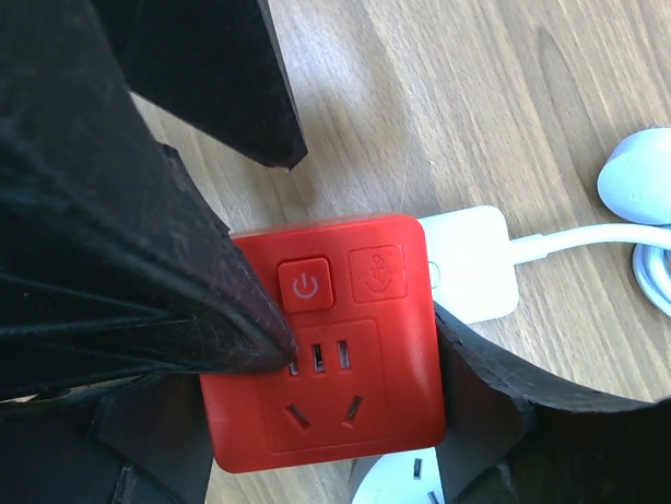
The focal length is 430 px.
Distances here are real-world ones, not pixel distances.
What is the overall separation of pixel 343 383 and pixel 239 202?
0.372 feet

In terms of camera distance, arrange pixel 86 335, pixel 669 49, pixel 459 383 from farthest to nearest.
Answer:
pixel 669 49, pixel 459 383, pixel 86 335

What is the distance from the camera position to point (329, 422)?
10.2 cm

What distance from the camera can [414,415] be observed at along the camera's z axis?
0.102m

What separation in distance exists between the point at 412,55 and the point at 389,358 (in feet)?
0.467

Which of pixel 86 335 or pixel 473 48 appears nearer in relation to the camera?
pixel 86 335

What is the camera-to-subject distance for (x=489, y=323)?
7.50 inches

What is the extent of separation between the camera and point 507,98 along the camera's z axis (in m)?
0.188

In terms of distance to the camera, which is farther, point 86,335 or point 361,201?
point 361,201

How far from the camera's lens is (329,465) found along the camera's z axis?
19.4 cm

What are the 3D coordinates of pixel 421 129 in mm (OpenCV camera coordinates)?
(38, -54, 189)

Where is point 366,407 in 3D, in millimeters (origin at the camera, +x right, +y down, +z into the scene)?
(7, 37, 102)

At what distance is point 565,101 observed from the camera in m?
0.187

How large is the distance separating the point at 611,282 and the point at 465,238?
0.266 feet

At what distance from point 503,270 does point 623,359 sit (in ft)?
0.270

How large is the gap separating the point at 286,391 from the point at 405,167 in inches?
4.73

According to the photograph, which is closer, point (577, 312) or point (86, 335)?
point (86, 335)

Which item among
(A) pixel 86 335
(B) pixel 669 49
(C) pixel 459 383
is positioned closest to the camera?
(A) pixel 86 335

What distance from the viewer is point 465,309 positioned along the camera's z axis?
163 mm

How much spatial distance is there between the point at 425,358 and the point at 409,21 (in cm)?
15.3

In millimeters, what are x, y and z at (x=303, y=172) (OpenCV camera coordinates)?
(-14, -35, 190)

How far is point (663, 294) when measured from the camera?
17.3 cm

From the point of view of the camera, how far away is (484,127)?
18.8 centimetres
